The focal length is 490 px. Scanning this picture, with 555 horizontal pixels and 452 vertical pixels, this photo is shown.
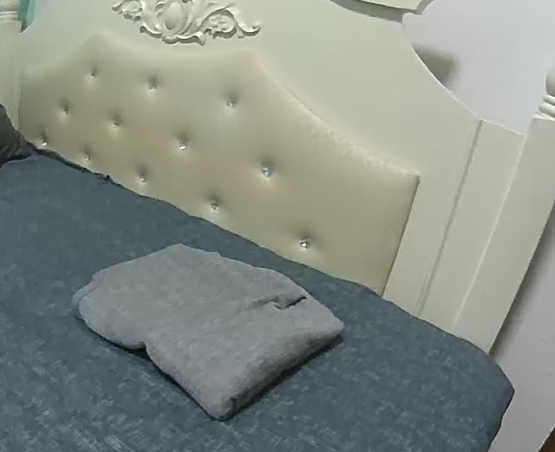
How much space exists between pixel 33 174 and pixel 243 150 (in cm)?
48.1

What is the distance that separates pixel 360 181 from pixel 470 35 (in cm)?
27.7

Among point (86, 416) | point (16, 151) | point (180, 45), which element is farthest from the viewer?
point (16, 151)

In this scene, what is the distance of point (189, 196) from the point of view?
85.8cm

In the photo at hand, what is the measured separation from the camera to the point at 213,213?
84.0 cm

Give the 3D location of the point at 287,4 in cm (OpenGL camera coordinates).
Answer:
(1.6, 33.6, -69.4)

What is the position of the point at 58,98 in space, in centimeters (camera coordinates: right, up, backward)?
(-46.4, 29.5, -97.8)

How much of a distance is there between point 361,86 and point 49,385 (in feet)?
1.791

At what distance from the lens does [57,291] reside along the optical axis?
0.623 m

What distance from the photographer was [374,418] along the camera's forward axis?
18.97 inches

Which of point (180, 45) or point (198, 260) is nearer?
point (198, 260)

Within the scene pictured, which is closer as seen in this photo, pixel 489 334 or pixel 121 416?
pixel 121 416

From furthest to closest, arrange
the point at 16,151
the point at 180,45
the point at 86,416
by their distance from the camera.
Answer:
the point at 16,151, the point at 180,45, the point at 86,416

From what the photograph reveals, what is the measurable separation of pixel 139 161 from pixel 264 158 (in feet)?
0.893

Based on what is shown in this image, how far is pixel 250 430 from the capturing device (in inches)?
17.67

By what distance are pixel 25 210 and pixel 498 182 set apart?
0.768m

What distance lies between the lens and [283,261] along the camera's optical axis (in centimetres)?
76.4

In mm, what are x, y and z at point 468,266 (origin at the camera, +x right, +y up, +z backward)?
(261, -48, -643)

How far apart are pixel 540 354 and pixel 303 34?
59.2 cm

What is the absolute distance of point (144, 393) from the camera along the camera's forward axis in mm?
477

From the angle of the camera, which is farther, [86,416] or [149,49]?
[149,49]

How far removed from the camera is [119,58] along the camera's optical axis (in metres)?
0.871

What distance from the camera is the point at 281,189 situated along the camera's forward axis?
76.3cm
